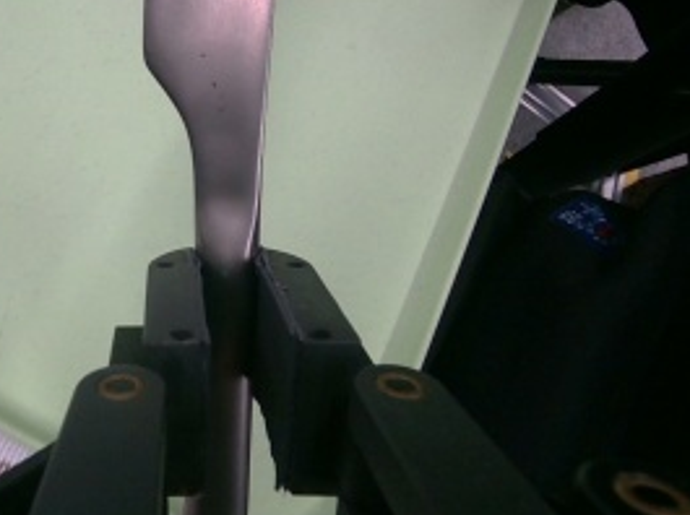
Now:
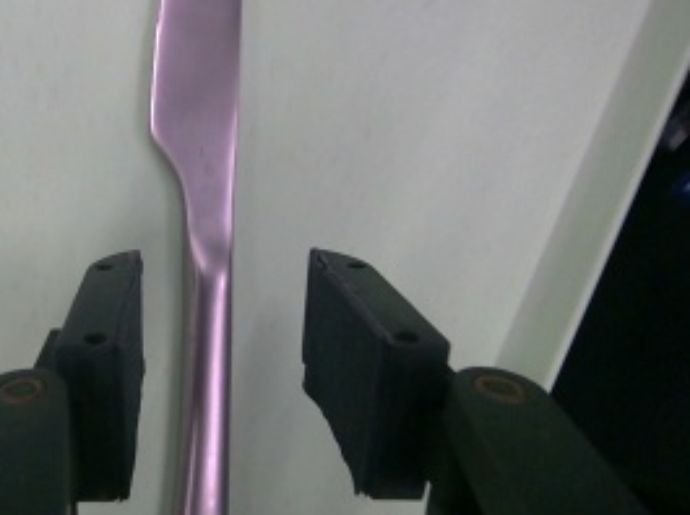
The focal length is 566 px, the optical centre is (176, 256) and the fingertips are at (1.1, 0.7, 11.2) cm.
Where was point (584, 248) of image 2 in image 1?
[458, 226]
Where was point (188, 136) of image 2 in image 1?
[196, 66]
